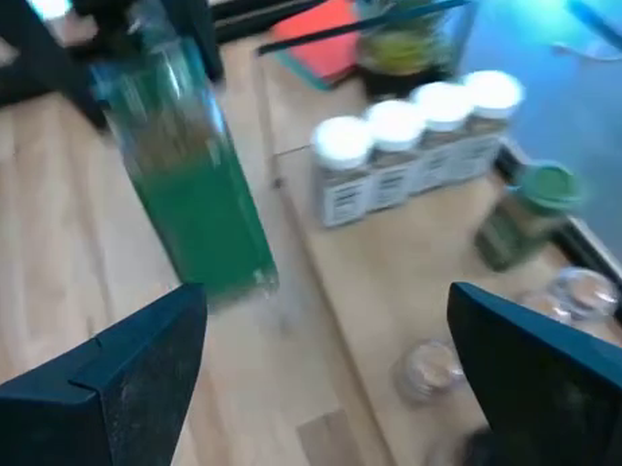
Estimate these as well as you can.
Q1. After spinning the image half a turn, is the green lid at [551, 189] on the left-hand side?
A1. yes

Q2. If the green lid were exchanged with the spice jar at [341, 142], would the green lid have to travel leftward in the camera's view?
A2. yes

